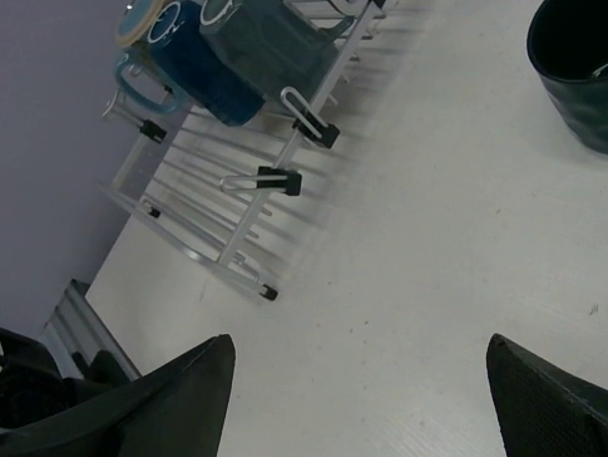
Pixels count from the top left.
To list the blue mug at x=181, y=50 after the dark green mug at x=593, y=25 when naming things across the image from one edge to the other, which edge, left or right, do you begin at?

right

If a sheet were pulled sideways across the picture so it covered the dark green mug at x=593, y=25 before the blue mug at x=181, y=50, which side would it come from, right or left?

right

